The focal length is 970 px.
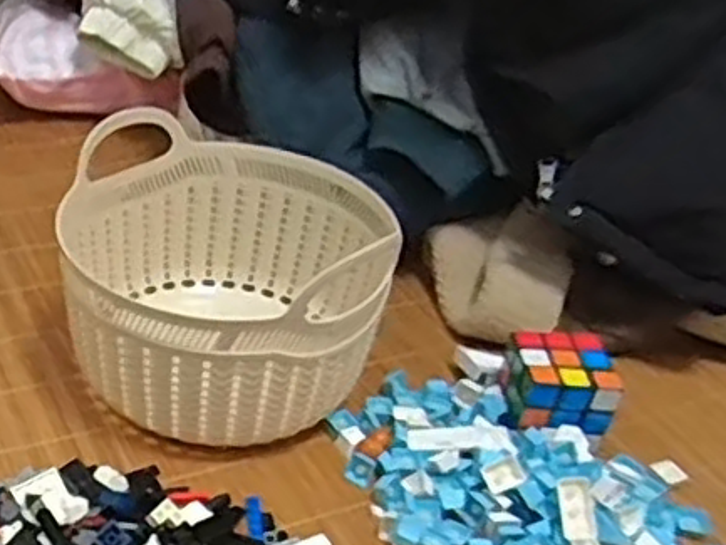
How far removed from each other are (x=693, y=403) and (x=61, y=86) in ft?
2.106

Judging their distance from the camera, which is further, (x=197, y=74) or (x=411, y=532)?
(x=197, y=74)

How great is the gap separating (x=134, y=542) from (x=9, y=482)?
0.103m

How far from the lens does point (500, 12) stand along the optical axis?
2.406 feet

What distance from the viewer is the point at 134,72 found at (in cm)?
96.1

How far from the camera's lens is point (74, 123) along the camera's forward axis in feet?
3.246

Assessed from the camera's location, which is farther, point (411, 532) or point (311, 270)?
point (311, 270)

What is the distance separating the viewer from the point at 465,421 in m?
0.690

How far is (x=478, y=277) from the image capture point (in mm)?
797

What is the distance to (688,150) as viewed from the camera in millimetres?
762

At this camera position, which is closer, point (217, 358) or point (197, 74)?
point (217, 358)

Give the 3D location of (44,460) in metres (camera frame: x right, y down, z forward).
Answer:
(-0.205, 0.121, 0.593)

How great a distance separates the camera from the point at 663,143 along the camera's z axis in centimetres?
75.7

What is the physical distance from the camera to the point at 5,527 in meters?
0.510

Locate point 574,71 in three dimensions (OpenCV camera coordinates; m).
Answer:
(0.143, -0.141, 0.745)

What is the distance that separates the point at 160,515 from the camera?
1.791ft

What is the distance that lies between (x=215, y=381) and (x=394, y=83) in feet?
1.065

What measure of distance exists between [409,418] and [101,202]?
27.1 cm

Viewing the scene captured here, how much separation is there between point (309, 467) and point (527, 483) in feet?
0.446

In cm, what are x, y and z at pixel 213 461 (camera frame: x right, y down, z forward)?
(-9.9, 12.4, 62.3)

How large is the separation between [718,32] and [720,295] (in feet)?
0.617
